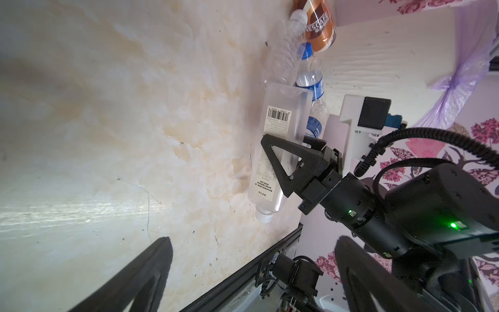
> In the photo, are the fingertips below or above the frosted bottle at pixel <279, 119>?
Below
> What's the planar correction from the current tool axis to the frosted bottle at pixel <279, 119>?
Right: 4.1 cm, up: 1.3 cm
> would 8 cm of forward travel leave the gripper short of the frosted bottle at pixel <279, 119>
Yes
